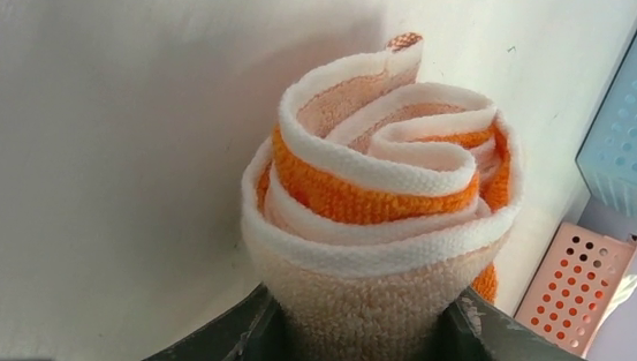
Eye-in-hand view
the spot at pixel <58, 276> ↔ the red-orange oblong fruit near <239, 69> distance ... No red-orange oblong fruit in view
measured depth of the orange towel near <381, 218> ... 9 centimetres
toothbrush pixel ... Not in frame
